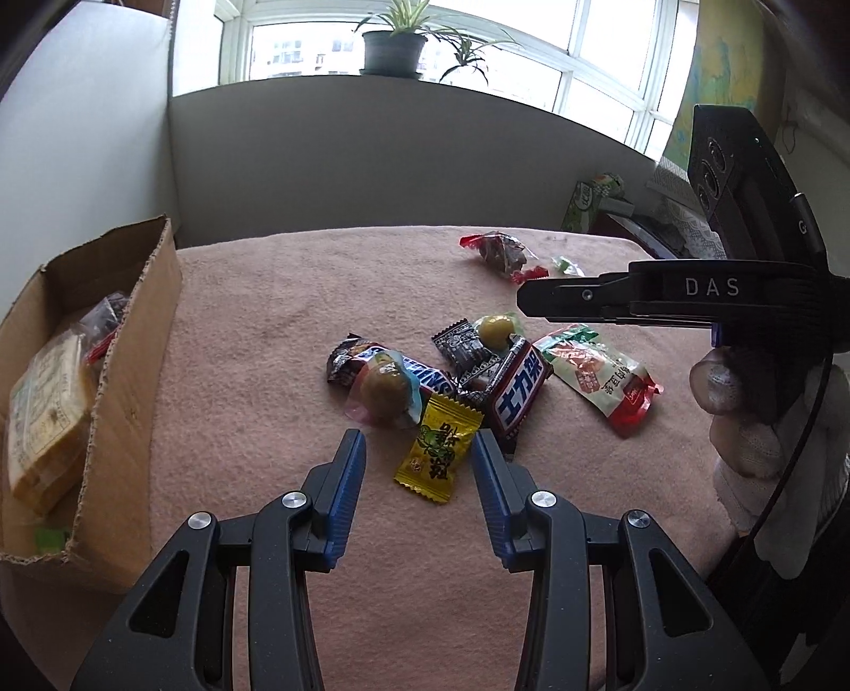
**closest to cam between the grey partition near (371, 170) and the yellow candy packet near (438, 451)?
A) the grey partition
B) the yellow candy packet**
B)

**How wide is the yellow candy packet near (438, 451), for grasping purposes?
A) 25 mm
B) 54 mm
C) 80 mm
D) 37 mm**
A)

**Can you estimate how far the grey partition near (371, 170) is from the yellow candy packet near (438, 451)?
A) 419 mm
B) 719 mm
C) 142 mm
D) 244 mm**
B)

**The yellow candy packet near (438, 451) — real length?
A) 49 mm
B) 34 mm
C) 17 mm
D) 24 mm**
A)

